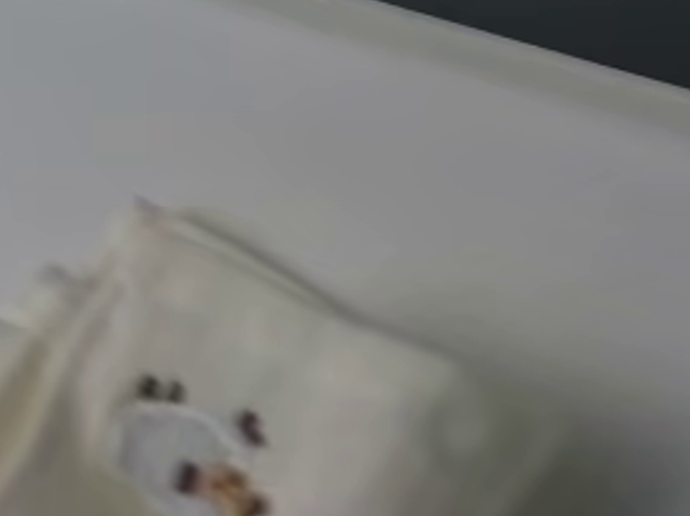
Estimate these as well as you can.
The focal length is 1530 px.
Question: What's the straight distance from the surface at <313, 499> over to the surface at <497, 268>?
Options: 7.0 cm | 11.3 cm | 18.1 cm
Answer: 7.0 cm

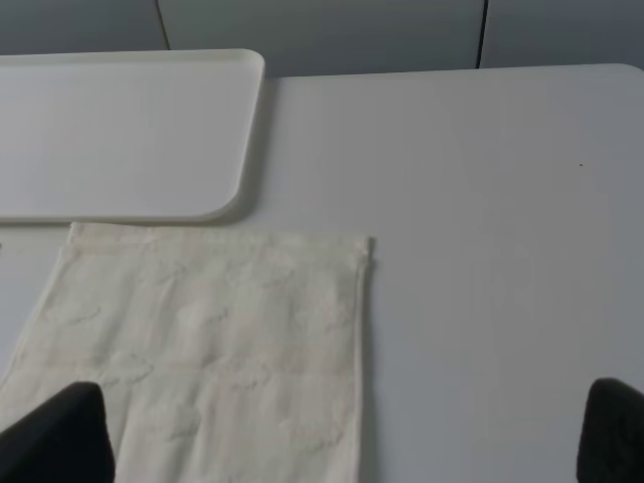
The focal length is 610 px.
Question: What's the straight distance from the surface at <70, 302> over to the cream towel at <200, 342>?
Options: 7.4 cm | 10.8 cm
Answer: 10.8 cm

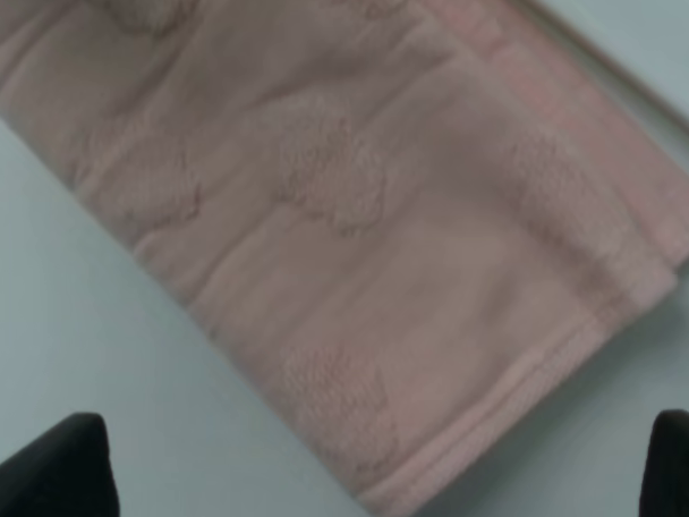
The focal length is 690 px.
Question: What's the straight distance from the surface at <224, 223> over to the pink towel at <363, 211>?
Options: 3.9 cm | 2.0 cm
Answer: 3.9 cm

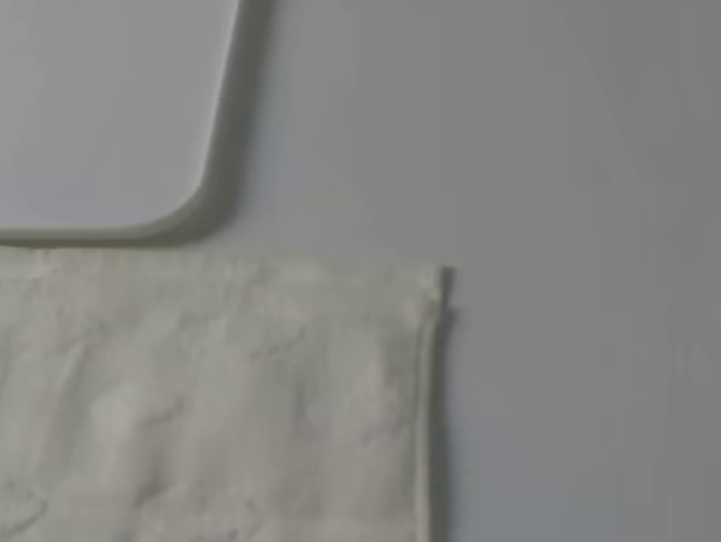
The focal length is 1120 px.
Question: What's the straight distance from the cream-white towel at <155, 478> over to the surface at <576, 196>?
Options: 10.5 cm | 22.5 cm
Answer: 22.5 cm

